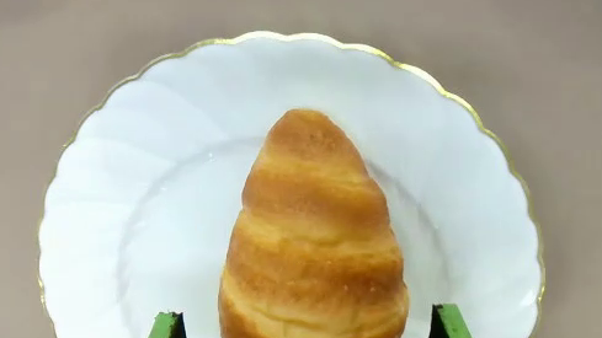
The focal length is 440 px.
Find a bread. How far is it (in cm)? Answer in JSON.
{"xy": [314, 302], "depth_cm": 13.5}
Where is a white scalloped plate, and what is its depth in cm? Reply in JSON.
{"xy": [142, 200], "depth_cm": 17.2}
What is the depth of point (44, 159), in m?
0.19
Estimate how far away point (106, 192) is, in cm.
17.3
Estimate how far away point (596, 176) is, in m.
0.16
